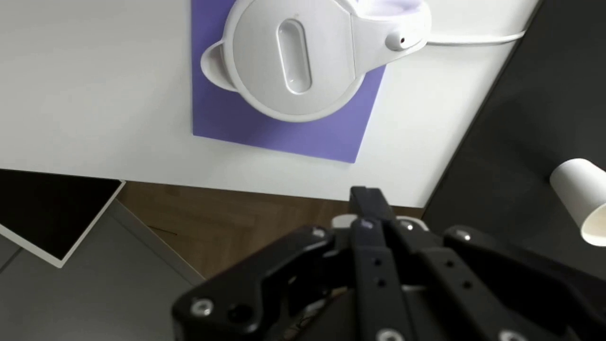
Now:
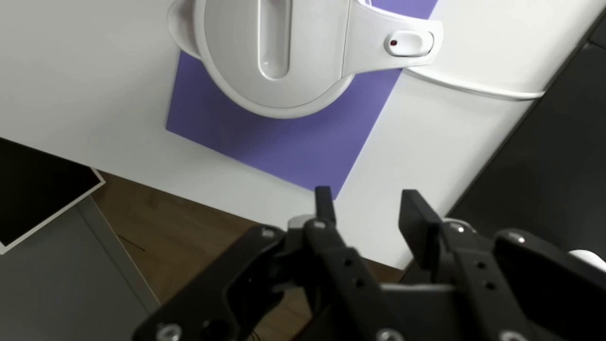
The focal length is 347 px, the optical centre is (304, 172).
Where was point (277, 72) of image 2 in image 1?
[301, 86]
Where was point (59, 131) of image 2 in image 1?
[98, 157]
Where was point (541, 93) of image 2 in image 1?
[522, 33]
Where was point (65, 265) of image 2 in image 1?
[113, 264]
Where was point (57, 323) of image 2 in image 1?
[122, 314]
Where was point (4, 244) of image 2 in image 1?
[60, 259]
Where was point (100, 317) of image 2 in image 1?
[157, 301]
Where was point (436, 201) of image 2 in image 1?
[443, 145]
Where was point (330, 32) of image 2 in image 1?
[340, 47]
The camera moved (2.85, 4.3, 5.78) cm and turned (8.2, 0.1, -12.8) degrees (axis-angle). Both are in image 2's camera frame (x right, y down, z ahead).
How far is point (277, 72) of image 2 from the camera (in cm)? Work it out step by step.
Match in image 1: (301, 86)
Lens distortion: small
With the camera's turn undone = (301, 86) rotated by (-8.2, -0.1, 12.8) degrees = (314, 138)
Parallax in y = 138 - 72 = 66 px
Pixels from centre = 138 - 172 = -34 px
Depth = (focal length * move down - pixels from centre * move ahead) / parallax = (347 * 4.3 - (-34) * 5.78) / 66 = (1492.1 - (-196.52)) / 66 = 1688.62 / 66 = 25.6 cm
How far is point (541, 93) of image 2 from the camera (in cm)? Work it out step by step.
Match in image 1: (522, 33)
Lens distortion: small
With the camera's turn undone = (522, 33) rotated by (-8.2, -0.1, 12.8) degrees = (533, 136)
Parallax in y = 136 - 93 = 43 px
Pixels from centre = 136 - 172 = -36 px
Depth = (focal length * move down - pixels from centre * move ahead) / parallax = (347 * 4.3 - (-36) * 5.78) / 43 = (1492.1 - (-208.08)) / 43 = 1700.18 / 43 = 39.5 cm
